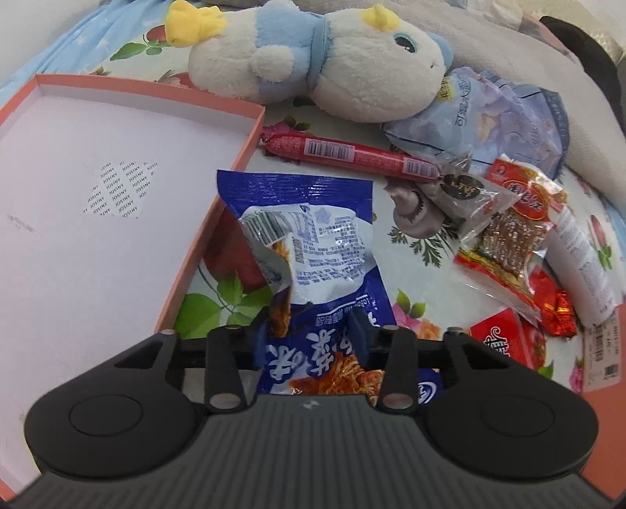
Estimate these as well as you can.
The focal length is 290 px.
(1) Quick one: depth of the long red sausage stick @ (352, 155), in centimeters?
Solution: 22.8 cm
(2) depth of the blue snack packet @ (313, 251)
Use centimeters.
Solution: 14.2 cm
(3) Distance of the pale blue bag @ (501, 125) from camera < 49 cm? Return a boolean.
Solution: true
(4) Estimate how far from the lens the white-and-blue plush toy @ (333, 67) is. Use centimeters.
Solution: 19.7 cm
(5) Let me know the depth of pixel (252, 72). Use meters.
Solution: 0.187 m
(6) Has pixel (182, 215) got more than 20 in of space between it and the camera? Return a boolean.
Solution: false
